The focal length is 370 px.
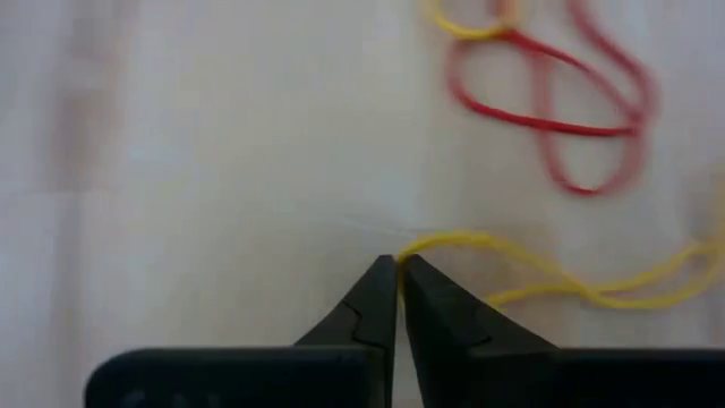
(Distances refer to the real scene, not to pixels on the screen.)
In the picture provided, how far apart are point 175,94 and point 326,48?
5.6cm

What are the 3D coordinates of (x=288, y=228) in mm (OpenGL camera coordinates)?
(-26, -7, -124)

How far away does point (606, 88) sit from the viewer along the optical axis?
13.5cm

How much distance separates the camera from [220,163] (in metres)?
0.125

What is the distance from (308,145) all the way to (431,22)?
0.213 ft

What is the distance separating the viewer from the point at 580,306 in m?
0.124

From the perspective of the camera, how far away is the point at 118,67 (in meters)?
0.128

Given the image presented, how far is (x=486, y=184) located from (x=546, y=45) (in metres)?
0.058

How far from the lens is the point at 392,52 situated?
0.133m

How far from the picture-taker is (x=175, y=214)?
0.403ft

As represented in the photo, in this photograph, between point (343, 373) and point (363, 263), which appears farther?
point (363, 263)

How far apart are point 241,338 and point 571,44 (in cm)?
15.8

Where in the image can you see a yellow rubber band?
(568, 278)

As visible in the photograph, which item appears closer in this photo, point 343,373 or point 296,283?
point 343,373

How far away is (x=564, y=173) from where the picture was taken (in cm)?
13.1

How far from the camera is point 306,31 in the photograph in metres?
0.132

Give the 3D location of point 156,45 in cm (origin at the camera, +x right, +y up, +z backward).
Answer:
(-7.4, 5.8, -13.0)

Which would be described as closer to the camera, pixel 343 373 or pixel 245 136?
pixel 343 373
